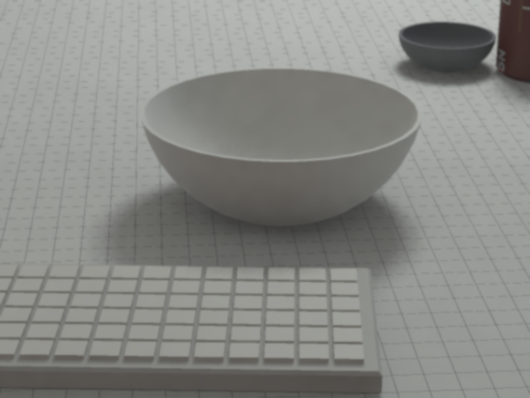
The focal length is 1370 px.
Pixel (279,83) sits 1043 millimetres from the camera.
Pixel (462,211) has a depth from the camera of 965 millimetres.
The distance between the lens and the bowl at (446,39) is 1305 millimetres.
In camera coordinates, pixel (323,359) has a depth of 740 millimetres.
